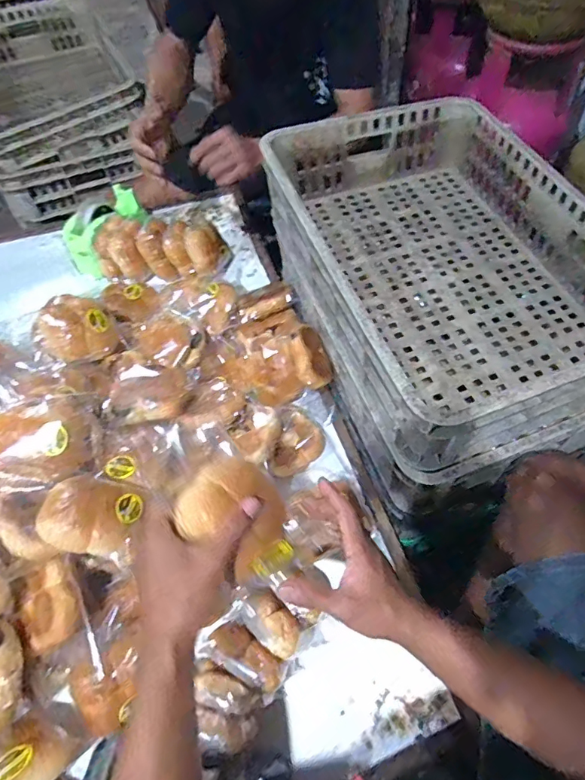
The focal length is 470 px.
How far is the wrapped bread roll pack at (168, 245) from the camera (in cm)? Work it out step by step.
Edge pixels: (94, 249), (228, 249)
True span: about 27.8 cm
Apparent span = 228 - 94 = 134 px
Depth = focal length * true span / apparent span = 470 * 27.8 / 134 = 97.5 cm
